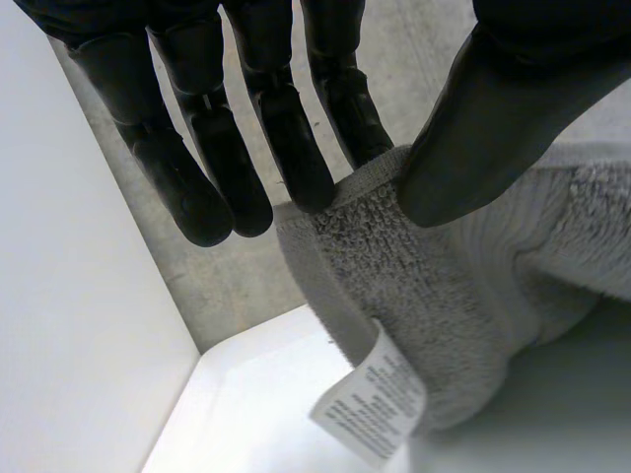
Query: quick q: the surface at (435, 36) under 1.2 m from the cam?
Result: Yes.
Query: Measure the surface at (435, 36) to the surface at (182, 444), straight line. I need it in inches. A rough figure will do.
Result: 28 in.
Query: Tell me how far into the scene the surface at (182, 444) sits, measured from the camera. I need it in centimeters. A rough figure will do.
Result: 39 cm.
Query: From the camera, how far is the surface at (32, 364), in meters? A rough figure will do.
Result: 0.33 m.
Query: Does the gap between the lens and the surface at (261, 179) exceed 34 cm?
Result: Yes.
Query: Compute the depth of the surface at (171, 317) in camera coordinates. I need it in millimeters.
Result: 619 mm.
